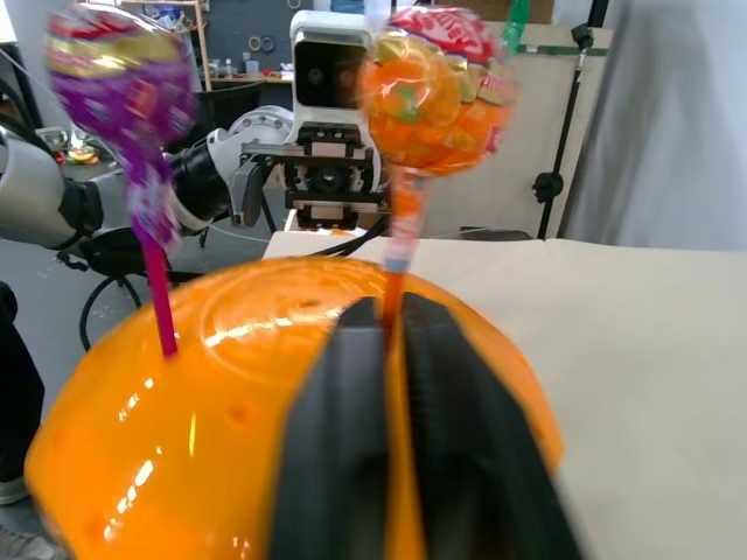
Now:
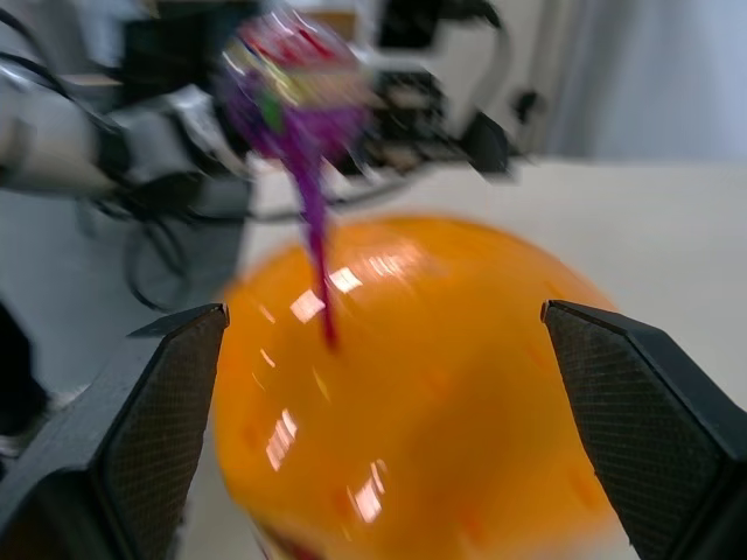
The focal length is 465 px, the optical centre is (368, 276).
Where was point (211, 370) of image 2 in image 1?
on the gripper
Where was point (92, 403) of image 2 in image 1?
on the gripper
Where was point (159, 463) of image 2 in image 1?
on the gripper
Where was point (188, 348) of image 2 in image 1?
on the gripper
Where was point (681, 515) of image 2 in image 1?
on the gripper
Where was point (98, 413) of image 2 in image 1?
on the gripper
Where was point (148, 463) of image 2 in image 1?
on the gripper
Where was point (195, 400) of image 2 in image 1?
on the gripper
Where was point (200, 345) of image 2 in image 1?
on the gripper
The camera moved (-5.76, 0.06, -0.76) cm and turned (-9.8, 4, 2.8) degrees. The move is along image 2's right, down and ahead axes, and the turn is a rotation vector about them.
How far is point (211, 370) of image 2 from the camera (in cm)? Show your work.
Match in image 1: it moves with the camera, so can't triangulate
Depth ≈ 9.6 cm
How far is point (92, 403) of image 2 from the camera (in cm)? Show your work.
Match in image 1: it moves with the camera, so can't triangulate
Depth ≈ 6.3 cm
